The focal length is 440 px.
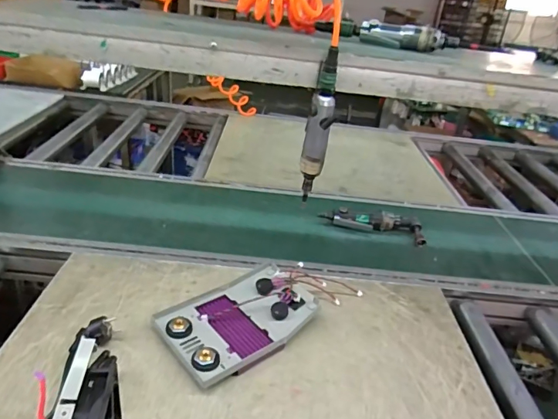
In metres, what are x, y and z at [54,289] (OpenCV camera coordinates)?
(-0.373, 0.133, 0.734)

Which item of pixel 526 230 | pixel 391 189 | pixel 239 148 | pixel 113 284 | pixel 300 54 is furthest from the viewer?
pixel 239 148

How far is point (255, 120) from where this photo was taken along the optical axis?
1.64 metres

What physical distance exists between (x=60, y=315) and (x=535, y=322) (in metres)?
0.86

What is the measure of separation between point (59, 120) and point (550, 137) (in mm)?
2049

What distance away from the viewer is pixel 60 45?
69.1cm

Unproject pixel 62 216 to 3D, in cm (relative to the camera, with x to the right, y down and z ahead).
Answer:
(-54.5, 1.8, 111.0)

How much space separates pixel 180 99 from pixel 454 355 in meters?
2.38

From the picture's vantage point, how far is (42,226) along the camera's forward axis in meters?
1.12

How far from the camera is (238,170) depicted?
4.055 feet

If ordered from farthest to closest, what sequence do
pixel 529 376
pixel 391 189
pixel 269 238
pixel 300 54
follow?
pixel 529 376 > pixel 391 189 > pixel 269 238 > pixel 300 54

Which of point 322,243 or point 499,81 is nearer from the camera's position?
point 499,81

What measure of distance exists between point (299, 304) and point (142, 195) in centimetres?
55.8

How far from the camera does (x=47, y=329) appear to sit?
25.98 inches

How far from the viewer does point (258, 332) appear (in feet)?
2.20

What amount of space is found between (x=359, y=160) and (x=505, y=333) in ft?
3.53

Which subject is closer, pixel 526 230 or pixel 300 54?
pixel 300 54

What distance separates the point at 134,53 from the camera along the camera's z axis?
693 mm

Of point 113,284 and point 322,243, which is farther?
point 322,243

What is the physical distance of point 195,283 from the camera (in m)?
0.79

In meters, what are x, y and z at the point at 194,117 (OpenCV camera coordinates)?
(-0.323, -0.355, 1.692)

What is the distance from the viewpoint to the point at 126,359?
2.045 feet

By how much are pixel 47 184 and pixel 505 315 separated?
1105 mm
